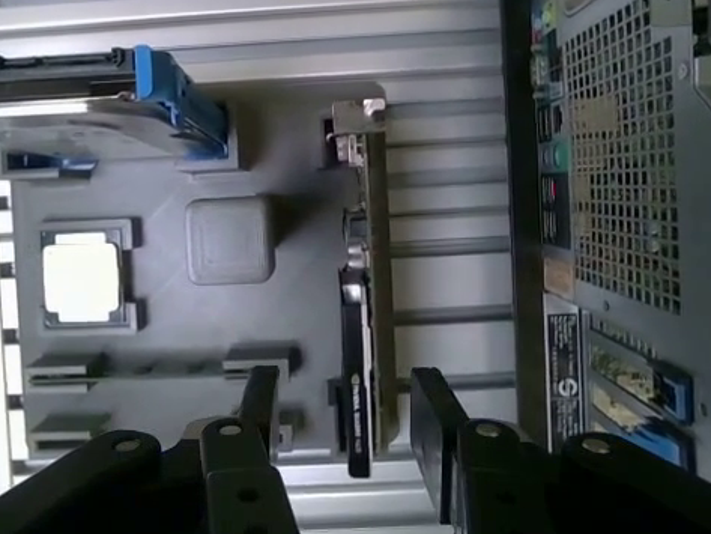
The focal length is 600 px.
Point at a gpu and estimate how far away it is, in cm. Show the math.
Position in the image: (364, 288)
Opposite edges: (352, 265), (358, 477)
Span in pixels = √((358 - 352)² + (477 - 265)²) = 212 px
True span ≈ 9.7 cm
Depth = focal length × true span / span in pixels = 600 × 9.7 / 212 = 27.5 cm
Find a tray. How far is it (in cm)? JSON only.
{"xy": [292, 185], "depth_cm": 33.5}
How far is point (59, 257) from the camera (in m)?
0.33
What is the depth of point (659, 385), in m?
0.20
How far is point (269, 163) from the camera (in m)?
0.34
